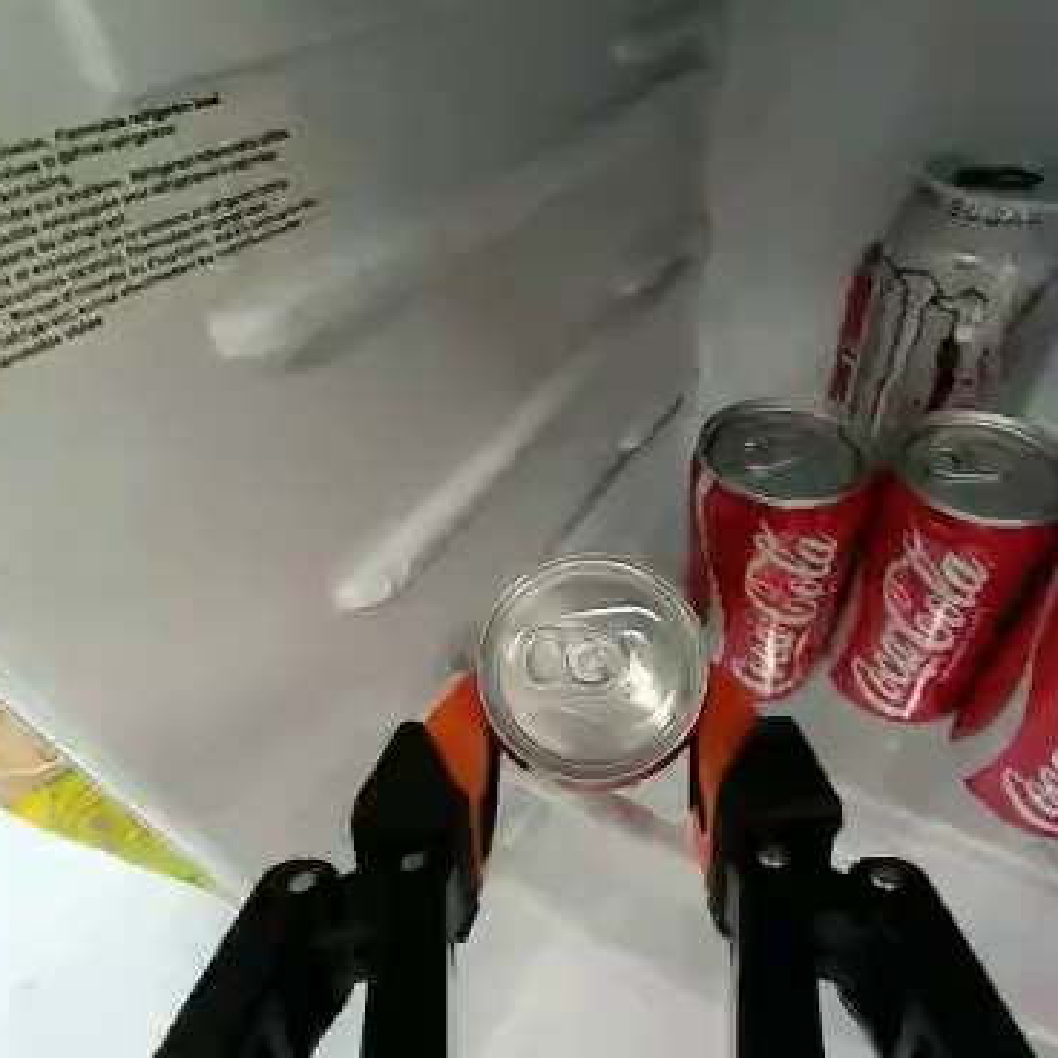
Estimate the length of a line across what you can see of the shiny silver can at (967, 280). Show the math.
True span ≈ 10.6 cm
Opposite edges: (887, 452), (1022, 163)
Span in the image = √((1022 − 887)² + (452 − 163)²) = 319 px
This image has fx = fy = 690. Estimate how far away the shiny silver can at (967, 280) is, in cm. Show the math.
Depth = focal length × true span / span in the image = 690 × 10.6 / 319 = 22.9 cm
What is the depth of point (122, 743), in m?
0.161
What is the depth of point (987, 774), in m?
0.224
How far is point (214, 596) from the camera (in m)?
0.168
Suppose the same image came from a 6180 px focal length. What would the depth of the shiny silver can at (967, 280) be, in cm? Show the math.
Depth = focal length × true span / span in the image = 6180 × 10.6 / 319 = 205.4 cm
